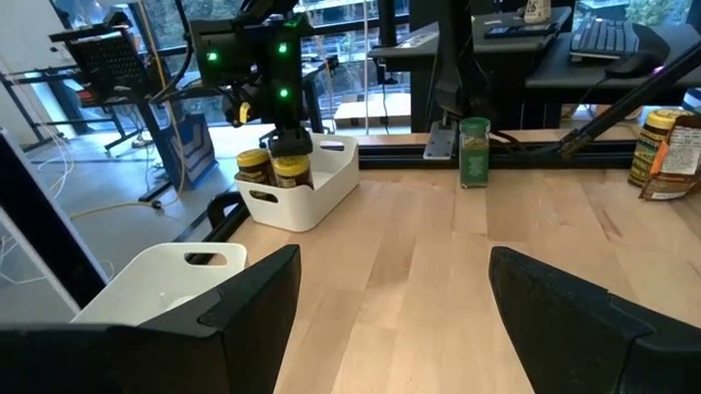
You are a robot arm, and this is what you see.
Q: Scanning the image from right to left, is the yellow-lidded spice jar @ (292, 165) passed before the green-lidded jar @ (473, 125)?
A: no
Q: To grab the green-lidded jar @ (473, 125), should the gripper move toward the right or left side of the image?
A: right
